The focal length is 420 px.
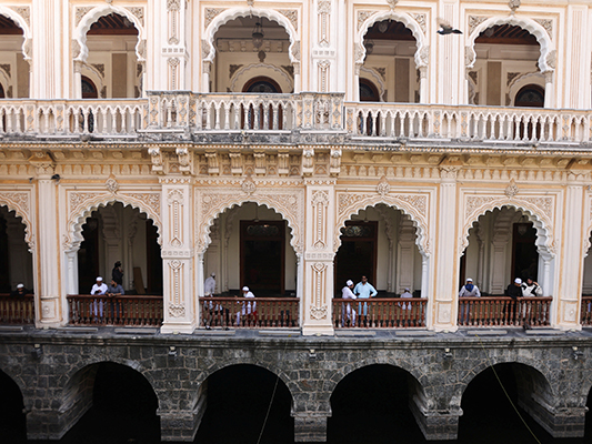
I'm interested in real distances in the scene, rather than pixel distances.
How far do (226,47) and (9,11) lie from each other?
4.32m

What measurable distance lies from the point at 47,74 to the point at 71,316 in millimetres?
4554

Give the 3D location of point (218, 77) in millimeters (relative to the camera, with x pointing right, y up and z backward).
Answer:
(-1893, 3549, -10404)

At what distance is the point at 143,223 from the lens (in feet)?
35.9

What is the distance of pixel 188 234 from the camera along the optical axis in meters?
7.81

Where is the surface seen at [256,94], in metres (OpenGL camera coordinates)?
(-0.71, 2.27, -7.56)

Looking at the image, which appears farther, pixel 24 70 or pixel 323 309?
pixel 24 70

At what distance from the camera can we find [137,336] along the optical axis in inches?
304

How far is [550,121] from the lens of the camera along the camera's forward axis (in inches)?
301

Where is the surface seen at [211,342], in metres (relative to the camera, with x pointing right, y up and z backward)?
(-1.50, -2.16, -7.62)

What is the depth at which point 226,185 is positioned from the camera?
25.9 feet

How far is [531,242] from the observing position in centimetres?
1078

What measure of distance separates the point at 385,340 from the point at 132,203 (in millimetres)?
5304

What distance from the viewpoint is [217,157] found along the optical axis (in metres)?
7.69

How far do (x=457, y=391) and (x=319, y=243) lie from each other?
12.3 ft

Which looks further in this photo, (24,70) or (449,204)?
(24,70)

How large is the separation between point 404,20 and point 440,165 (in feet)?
9.16

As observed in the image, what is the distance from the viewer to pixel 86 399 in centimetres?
879

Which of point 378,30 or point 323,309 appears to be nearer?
point 323,309

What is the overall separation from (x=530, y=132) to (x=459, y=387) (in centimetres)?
520

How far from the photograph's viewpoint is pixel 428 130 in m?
7.68
